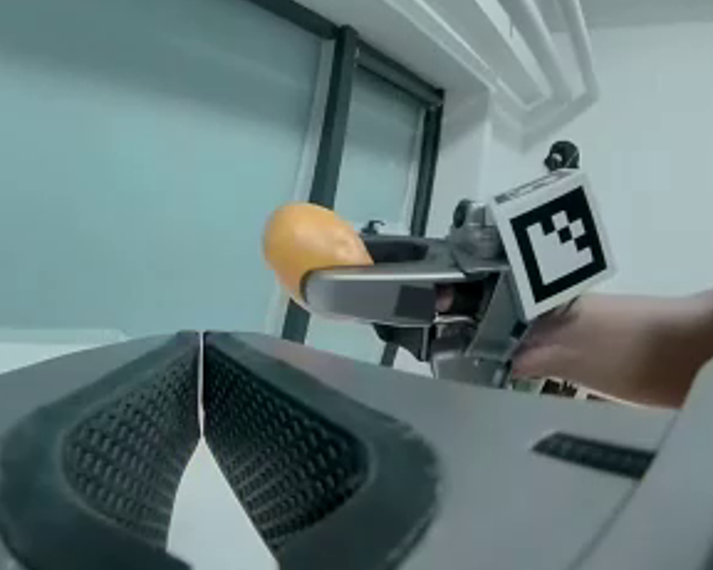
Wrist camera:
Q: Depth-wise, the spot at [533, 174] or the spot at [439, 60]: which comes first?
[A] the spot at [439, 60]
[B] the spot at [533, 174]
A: A
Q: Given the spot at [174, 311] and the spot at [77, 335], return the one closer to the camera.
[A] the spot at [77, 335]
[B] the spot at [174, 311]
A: A
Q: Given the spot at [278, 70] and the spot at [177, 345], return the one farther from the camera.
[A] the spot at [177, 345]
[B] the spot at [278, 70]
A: B
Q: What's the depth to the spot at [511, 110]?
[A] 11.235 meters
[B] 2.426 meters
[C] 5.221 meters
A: B
